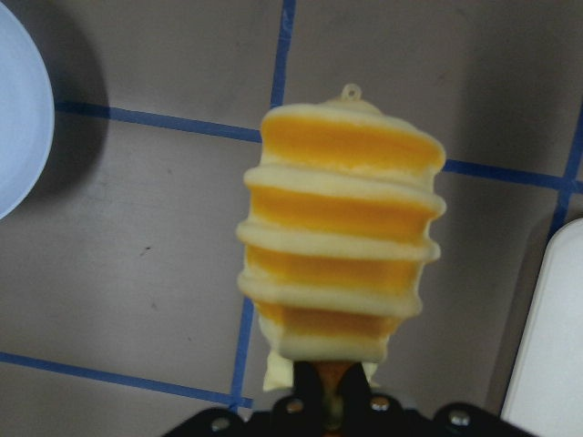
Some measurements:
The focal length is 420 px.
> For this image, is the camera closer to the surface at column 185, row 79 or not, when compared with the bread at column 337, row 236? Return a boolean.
false
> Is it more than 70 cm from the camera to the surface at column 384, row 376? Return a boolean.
false
